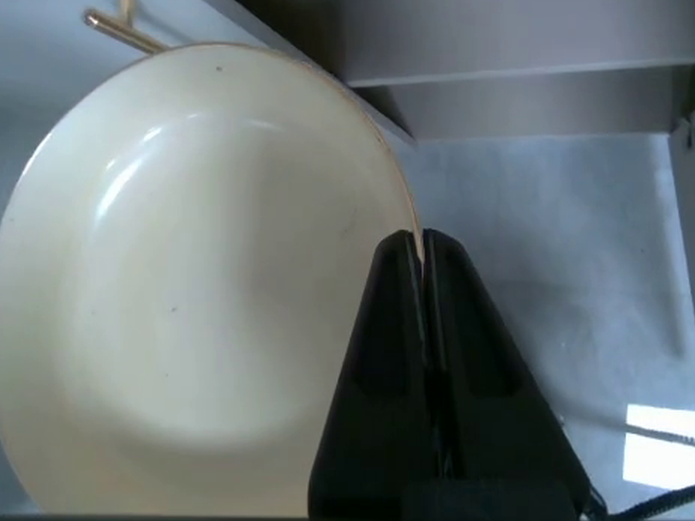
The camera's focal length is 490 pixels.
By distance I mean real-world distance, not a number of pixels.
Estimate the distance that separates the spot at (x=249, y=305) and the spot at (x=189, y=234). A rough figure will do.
32 millimetres
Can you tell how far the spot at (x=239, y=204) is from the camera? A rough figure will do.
165 millimetres
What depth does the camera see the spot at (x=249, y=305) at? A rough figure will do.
163 millimetres
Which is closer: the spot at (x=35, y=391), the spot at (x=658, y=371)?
the spot at (x=35, y=391)
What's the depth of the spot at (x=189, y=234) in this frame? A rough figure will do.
169 millimetres
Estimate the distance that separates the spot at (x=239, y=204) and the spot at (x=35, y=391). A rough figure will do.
83 millimetres
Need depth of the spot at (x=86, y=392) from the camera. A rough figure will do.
161 millimetres
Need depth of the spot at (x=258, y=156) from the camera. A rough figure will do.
160 millimetres
